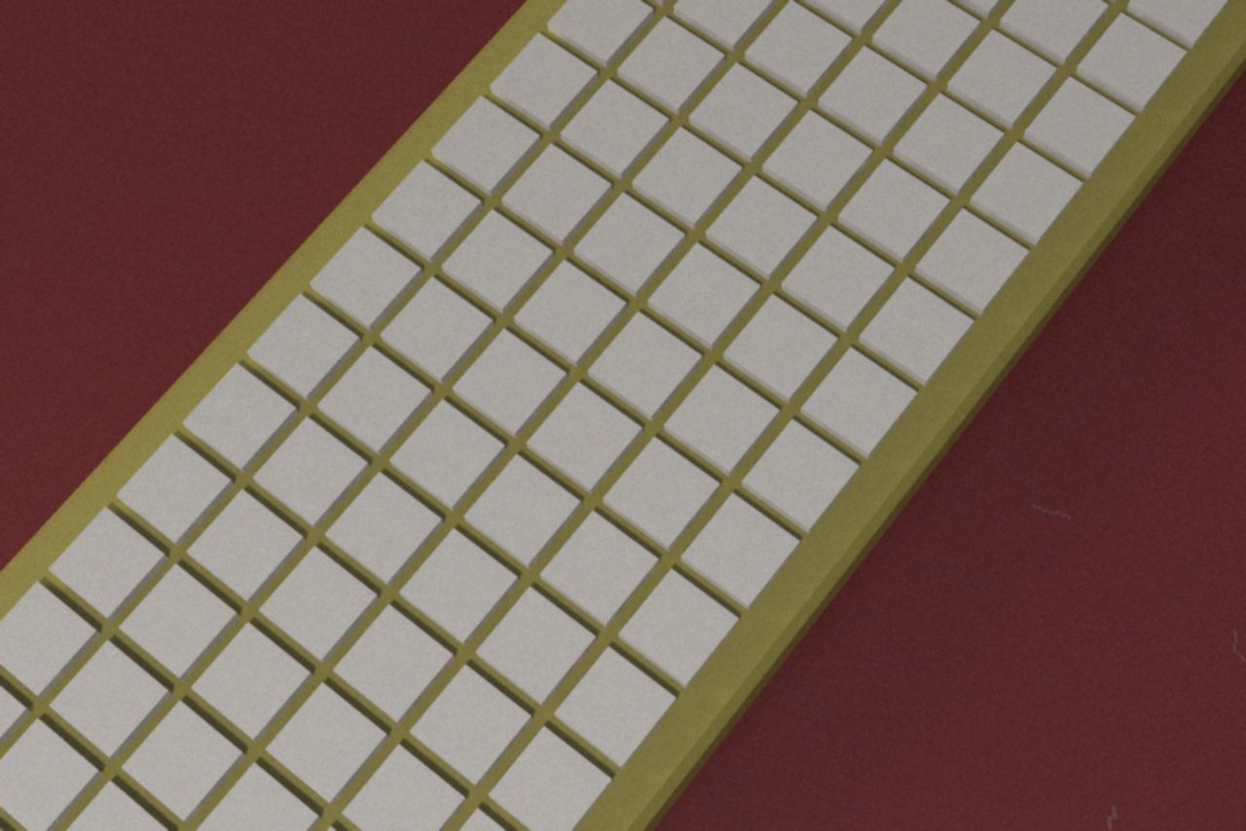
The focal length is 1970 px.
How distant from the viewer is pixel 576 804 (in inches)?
14.03

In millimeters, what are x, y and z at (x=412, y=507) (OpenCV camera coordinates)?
(-41, 18, 379)

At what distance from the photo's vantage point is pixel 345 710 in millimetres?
365

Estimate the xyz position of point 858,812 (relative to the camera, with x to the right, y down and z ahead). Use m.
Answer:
(0.044, 0.074, 0.370)

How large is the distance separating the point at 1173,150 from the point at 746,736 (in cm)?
14.8

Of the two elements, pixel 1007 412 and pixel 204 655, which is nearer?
pixel 204 655

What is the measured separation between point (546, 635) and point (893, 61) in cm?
14.2

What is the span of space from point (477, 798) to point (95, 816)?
0.229 feet

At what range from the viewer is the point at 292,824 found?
1.175ft

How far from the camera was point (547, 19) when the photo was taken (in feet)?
1.381

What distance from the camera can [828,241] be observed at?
0.395m

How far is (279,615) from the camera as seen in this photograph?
0.373 m

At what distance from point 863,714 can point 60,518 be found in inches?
6.32

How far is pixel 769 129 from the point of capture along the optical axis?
0.405m

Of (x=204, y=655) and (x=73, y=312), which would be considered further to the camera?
(x=73, y=312)

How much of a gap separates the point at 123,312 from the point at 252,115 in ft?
0.174

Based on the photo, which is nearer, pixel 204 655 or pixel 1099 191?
pixel 204 655

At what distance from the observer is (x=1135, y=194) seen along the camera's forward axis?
1.310 feet

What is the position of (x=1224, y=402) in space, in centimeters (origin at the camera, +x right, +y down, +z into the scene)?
(12.0, -0.3, 39.5)

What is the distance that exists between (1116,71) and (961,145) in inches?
1.43

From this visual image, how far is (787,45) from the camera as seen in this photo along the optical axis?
412 mm
